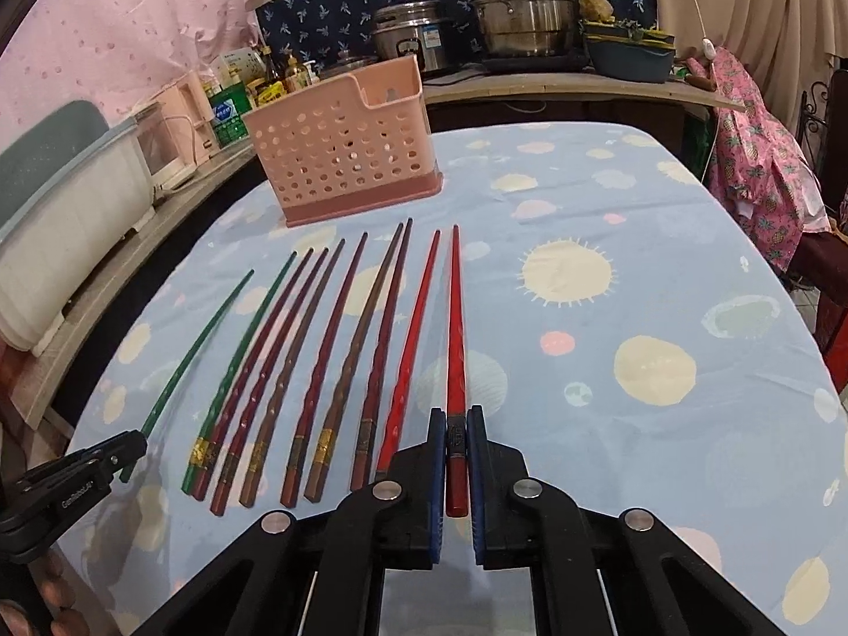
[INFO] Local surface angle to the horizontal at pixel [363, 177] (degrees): 85
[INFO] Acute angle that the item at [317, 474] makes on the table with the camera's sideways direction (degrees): 66
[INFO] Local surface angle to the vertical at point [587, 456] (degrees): 90
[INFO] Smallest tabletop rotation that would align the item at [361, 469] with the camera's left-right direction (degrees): 75
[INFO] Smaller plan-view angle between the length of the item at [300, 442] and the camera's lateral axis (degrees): 66
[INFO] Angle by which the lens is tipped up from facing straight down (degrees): 47
